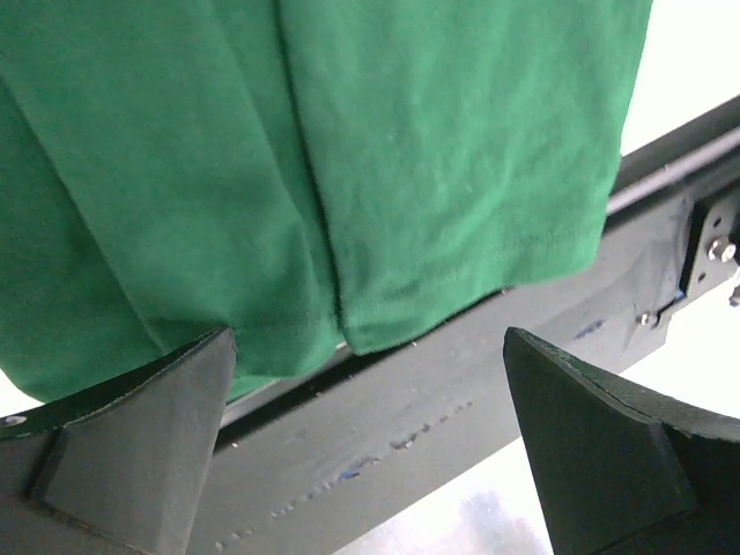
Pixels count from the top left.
| farther one between the rail seen at (x=463, y=393) and the green hem seen at (x=463, y=289) | The rail |
| the point at (x=297, y=150) vs the point at (x=454, y=167) closest | The point at (x=297, y=150) |
| spatial distance the green hem seen at (x=463, y=289) to the rail seen at (x=463, y=393) | 71 mm |
| measured depth of the point at (x=212, y=183) | 125 mm |
| the point at (x=598, y=152) vs the point at (x=39, y=201) closest | The point at (x=39, y=201) |
| 3D dist the point at (x=39, y=201) to the point at (x=263, y=458) | 136 mm |
| the point at (x=145, y=263) depth value | 130 mm |
| range to the point at (x=263, y=458) | 201 mm |
